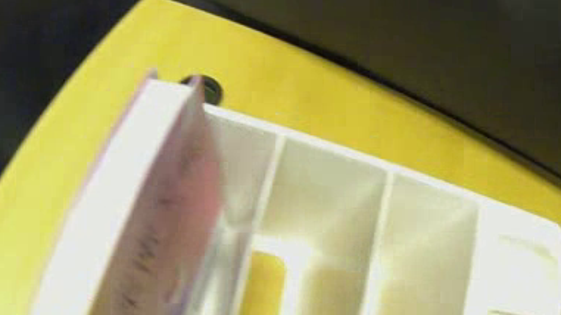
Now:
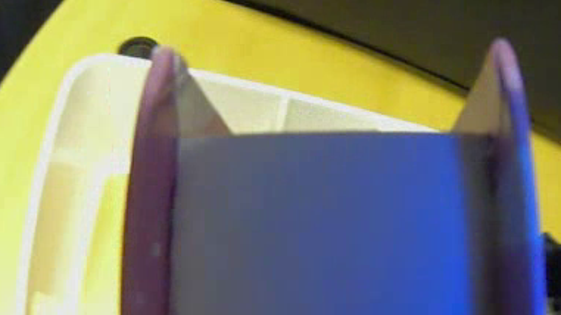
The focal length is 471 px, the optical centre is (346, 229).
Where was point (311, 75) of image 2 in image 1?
[377, 135]
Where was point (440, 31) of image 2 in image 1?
[516, 98]
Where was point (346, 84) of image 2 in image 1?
[413, 147]
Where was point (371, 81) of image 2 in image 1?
[437, 145]
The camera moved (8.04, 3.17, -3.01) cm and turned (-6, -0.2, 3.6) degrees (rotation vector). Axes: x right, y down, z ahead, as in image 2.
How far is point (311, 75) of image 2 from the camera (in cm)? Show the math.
Match in image 1: (377, 135)
Lens distortion: too large to triangulate
Depth by eye ≈ 61.1 cm
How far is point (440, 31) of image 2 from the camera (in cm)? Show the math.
Match in image 1: (516, 98)
Lens distortion: too large to triangulate
Depth by eye ≈ 51.4 cm
